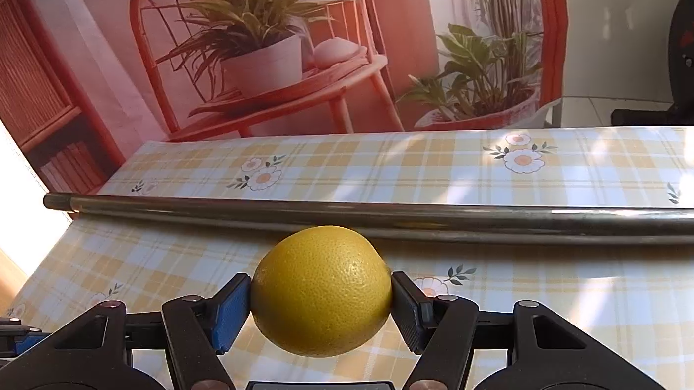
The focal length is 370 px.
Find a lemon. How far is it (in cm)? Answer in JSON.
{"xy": [320, 289], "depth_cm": 11.0}
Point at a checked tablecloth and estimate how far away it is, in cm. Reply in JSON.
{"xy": [561, 293], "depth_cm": 19.9}
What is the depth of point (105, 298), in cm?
32.5
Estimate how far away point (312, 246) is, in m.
0.119
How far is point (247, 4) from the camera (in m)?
0.534
